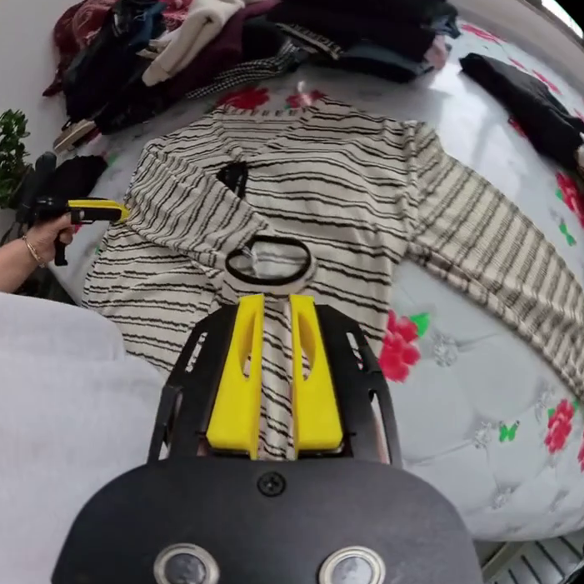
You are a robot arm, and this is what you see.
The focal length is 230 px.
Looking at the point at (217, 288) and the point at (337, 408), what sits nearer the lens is the point at (337, 408).
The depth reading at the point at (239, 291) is 26.6 centimetres.
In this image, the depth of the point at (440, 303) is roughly 22.9 centimetres.
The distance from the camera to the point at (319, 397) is 7.0 centimetres.
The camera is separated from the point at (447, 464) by 18.1 centimetres.
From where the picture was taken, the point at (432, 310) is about 22.9 centimetres away.
